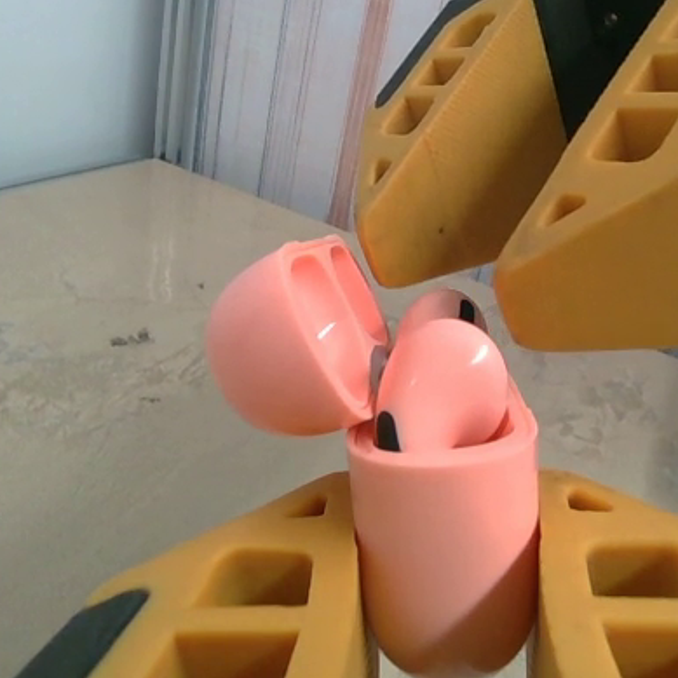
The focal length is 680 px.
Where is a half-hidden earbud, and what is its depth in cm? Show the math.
Location: (445, 379)
Edges: (379, 386), (509, 386)
Size in pixels = 509 − 379 = 130 px
True size ≈ 1.5 cm
Distance = focal length × true size / size in pixels = 680 × 1.5 / 130 = 7.8 cm
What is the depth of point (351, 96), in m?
0.809
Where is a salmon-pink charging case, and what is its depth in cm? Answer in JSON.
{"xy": [445, 515], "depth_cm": 6.6}
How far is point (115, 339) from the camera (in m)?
0.495
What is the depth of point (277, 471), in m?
0.413
